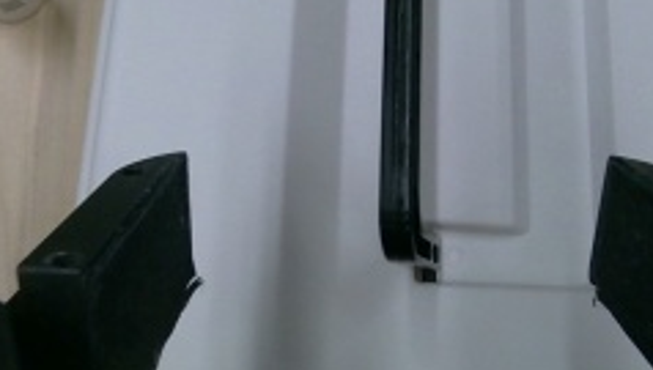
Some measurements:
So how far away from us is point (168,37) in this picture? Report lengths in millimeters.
152

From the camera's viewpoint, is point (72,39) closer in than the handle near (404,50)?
Nope.

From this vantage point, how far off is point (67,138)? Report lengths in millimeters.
285

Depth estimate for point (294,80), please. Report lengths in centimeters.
15.5

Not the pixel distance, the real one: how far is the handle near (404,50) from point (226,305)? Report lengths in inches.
2.9

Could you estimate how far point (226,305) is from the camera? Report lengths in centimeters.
14.5

